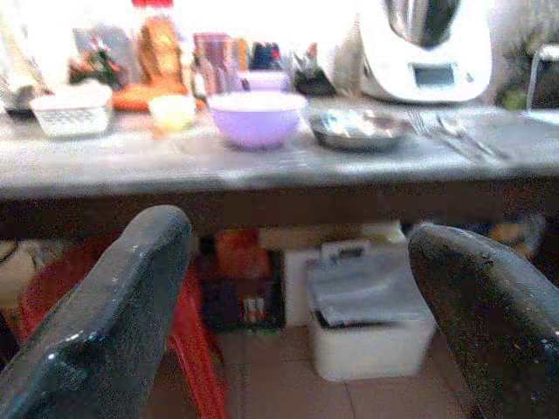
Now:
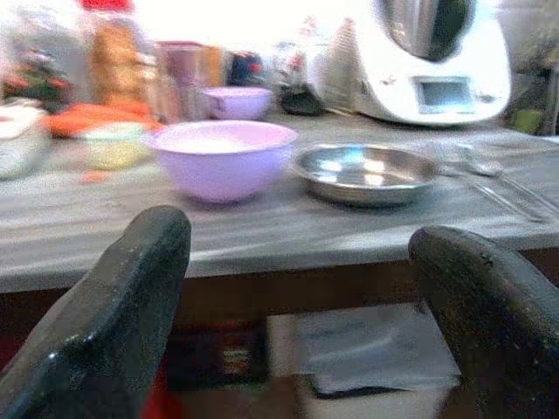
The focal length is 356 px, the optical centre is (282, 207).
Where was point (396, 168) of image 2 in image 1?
[384, 126]
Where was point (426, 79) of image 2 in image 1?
[419, 65]
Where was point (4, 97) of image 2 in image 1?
[71, 79]
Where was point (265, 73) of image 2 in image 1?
[283, 60]
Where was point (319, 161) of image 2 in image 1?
[326, 121]
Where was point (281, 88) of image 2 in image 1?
[296, 73]
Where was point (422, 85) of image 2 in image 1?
[416, 69]
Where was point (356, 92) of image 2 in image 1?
[361, 76]
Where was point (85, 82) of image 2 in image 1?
[135, 67]
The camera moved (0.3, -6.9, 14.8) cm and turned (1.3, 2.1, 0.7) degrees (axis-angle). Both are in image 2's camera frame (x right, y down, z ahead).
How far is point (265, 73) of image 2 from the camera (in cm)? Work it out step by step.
Match in image 1: (283, 60)
Lens distortion: small
Corrected for the turn = (283, 60) rotated by (-1.3, -2.1, -0.7) degrees = (268, 69)
Parallax in y = 69 - 73 = -4 px, too small to triangulate
Estimated depth ≈ 85.5 cm
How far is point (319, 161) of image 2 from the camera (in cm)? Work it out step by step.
Match in image 1: (326, 121)
Lens distortion: small
Corrected for the turn = (326, 121) rotated by (-1.3, -2.1, -0.7) degrees = (312, 129)
Parallax in y = 129 - 161 = -32 px
Pixels from centre = 129 - 207 = -78 px
Depth = (focal length * move down - pixels from centre * move ahead) / parallax = (356 * (-6.9) - (-78) * 14.8) / (-32) = (-2456.4 - (-1154.4)) / (-32) = -1302 / (-32) = 40.7 cm
